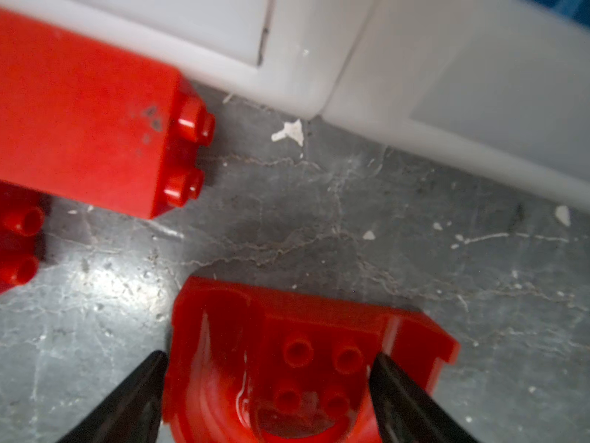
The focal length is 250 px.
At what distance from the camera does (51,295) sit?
0.083 meters

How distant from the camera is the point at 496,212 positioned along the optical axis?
10.4cm

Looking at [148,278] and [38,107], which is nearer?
[38,107]

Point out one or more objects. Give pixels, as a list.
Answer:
- red arch [275, 337]

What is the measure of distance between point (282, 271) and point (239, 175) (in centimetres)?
3.7

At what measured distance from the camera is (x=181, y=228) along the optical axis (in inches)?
3.38

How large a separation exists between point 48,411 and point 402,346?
14.4 cm

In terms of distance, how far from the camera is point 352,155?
0.297 ft

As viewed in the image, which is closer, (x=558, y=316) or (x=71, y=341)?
(x=71, y=341)

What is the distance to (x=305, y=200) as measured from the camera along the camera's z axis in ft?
0.298

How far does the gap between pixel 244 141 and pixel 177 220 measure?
0.035 m

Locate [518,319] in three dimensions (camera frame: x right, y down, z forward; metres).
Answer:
(0.094, 0.039, 0.115)

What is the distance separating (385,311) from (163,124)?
0.315 ft

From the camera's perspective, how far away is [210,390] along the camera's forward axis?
0.087 metres

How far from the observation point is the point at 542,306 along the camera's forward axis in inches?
4.55

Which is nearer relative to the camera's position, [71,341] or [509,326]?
[71,341]

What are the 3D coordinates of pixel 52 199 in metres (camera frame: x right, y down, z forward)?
(-0.083, -0.007, 0.077)

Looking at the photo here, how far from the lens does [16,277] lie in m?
0.069
